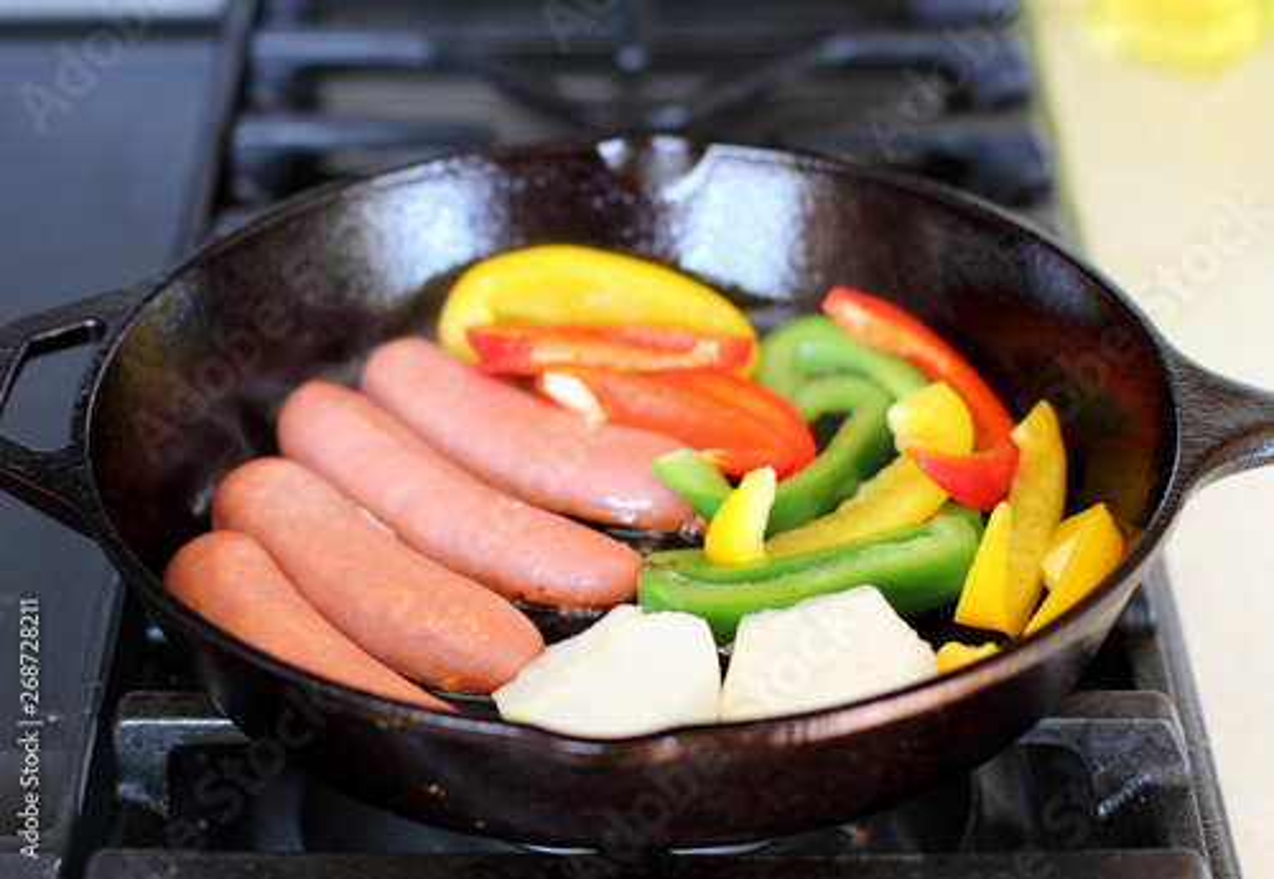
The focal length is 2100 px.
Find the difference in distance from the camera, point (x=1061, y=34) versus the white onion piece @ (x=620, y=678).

approximately 13 in

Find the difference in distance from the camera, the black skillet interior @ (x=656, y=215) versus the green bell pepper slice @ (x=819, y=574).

approximately 5 in

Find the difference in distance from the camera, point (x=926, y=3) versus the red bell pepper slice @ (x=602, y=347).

approximately 7 in

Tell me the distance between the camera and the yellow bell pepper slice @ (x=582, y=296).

approximately 26 in

